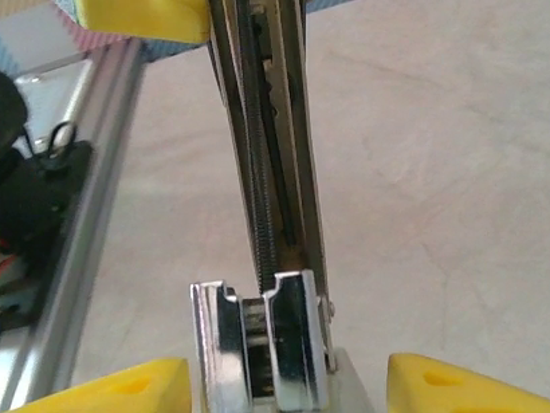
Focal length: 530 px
Distance of the spot at pixel (73, 187) from the lens?
Answer:
That's 45.8 cm.
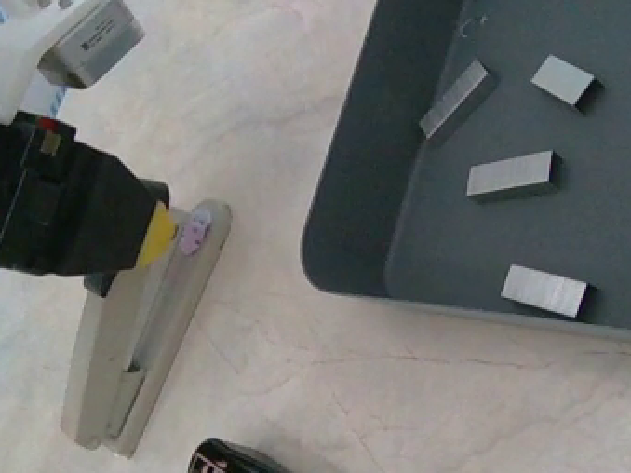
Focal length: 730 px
Distance of the spot at pixel (149, 278) from the lens?
Answer:
That's 40.1 cm.
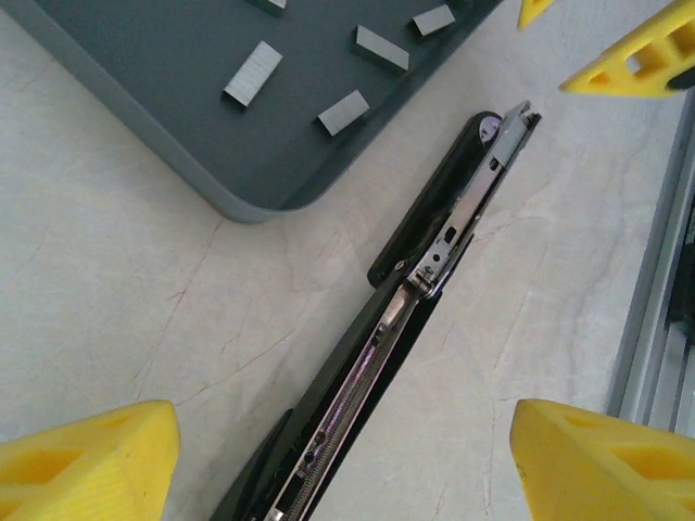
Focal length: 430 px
Distance of the spot at pixel (532, 246) from the lens?
Answer:
That's 28.0 cm.
